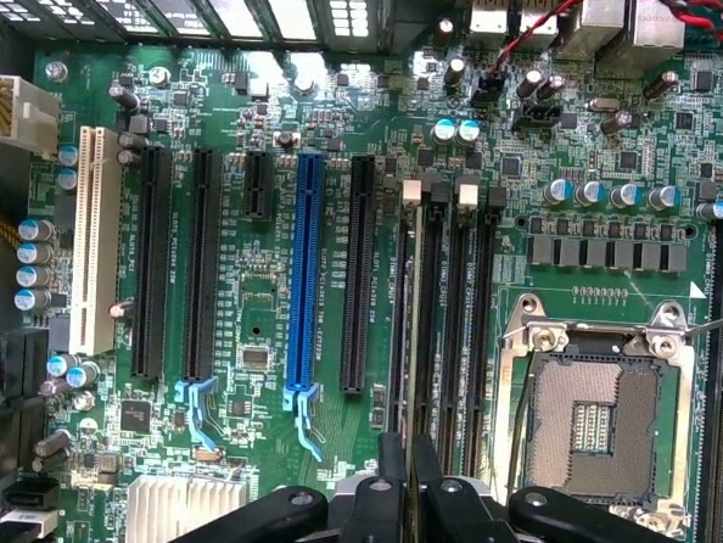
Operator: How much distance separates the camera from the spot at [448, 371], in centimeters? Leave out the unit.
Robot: 18.9
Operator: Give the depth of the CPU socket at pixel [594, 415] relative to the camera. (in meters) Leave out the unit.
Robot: 0.187
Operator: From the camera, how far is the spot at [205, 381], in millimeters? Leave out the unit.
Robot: 189
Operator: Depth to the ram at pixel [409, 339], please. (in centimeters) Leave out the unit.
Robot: 18.9
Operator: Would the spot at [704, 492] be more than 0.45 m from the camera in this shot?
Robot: No
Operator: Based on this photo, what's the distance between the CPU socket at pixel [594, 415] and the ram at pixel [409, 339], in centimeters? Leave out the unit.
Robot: 7.9
